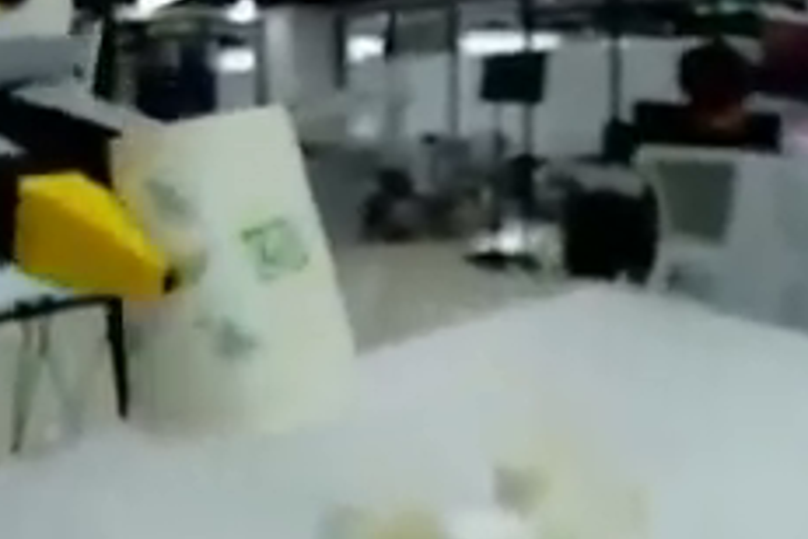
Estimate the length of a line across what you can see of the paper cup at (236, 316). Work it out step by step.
True size ≈ 8.0 cm
Endpoints: (222, 116), (245, 433)
Size in the image = √((245 - 222)² + (433 - 116)²) = 318 px
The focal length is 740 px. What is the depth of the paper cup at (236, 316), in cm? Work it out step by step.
Depth = focal length · true size / size in the image = 740 · 8.0 / 318 = 18.6 cm
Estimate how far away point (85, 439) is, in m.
0.69
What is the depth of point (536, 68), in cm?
462.1
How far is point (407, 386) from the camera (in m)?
0.82
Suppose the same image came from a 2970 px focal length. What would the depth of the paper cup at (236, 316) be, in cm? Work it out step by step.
Depth = focal length · true size / size in the image = 2970 · 8.0 / 318 = 74.7 cm
